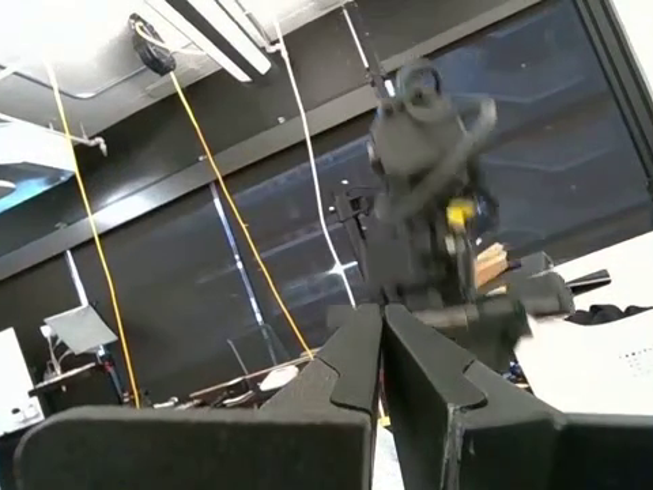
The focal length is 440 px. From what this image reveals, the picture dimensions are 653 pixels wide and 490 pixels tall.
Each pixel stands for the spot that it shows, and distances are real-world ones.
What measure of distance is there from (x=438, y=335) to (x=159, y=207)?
11.410ft

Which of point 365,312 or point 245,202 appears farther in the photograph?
point 245,202

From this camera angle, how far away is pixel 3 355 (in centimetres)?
322.6

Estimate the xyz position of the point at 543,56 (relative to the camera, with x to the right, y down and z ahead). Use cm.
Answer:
(141.7, -123.1, 285.6)

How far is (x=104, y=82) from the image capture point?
304.8 cm

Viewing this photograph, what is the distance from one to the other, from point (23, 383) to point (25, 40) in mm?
2327

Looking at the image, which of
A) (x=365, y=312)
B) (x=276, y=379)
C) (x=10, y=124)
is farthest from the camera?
(x=10, y=124)

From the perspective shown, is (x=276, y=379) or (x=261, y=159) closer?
(x=276, y=379)

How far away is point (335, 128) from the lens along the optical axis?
310.0cm

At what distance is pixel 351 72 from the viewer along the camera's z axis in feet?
10.136

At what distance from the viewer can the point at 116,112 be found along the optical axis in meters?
3.351

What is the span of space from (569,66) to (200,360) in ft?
10.518

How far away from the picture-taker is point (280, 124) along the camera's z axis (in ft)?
10.385

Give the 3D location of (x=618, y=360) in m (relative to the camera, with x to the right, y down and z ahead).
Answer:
(0.224, 0.088, 0.333)

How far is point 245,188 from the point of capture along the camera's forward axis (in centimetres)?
320.6

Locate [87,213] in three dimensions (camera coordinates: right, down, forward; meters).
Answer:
(-1.821, -0.244, 3.355)

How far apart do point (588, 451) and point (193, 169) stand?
11.259 feet

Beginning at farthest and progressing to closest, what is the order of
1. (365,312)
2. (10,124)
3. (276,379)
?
1. (10,124)
2. (276,379)
3. (365,312)

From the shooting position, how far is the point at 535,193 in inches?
112.21

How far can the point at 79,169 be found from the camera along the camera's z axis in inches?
134.69

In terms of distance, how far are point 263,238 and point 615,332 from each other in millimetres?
2923

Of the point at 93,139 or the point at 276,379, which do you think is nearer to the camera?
the point at 276,379

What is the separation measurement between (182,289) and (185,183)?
0.786 metres
